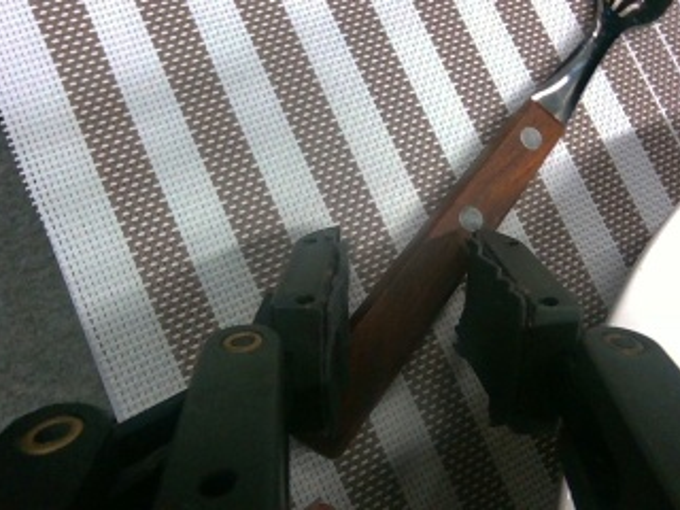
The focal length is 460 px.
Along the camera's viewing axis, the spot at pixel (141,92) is 4.4 in out.
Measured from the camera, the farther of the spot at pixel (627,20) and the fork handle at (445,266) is the spot at pixel (627,20).
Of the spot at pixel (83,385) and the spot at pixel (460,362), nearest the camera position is the spot at pixel (460,362).
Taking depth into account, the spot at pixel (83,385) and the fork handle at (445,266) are 28.1 in apart.
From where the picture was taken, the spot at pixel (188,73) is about 4.5 in away.
